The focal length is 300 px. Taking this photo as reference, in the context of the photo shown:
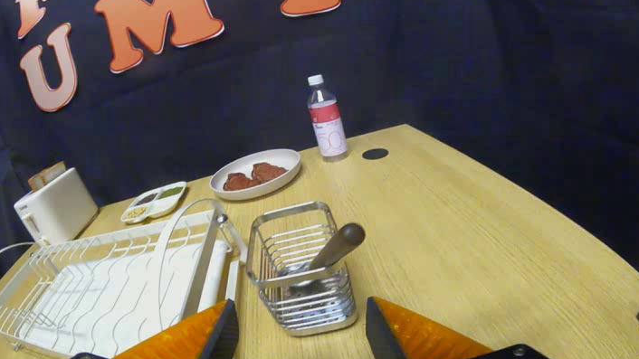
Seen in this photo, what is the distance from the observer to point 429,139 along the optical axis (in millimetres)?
611

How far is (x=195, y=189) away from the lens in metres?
0.67

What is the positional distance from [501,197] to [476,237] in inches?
3.91

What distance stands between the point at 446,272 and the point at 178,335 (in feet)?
0.85

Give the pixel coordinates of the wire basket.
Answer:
(301, 280)

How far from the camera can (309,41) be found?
0.69 m

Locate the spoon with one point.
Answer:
(334, 250)

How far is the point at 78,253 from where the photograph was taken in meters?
0.47

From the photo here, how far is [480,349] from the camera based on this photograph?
8.1 cm

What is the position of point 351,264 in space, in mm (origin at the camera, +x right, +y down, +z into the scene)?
(38, 111, 326)

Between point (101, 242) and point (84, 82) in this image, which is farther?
point (84, 82)

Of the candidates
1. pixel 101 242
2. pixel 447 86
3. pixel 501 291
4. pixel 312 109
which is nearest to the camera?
pixel 501 291

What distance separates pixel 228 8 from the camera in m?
0.63

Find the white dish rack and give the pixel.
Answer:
(109, 289)

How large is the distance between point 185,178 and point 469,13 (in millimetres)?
1013

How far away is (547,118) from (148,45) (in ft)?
4.01

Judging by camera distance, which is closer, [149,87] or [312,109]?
[312,109]

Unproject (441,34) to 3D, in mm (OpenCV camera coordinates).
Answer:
(341, -453, 673)

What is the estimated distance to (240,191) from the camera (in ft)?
1.71

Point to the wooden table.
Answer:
(478, 253)

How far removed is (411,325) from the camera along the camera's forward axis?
0.11 metres
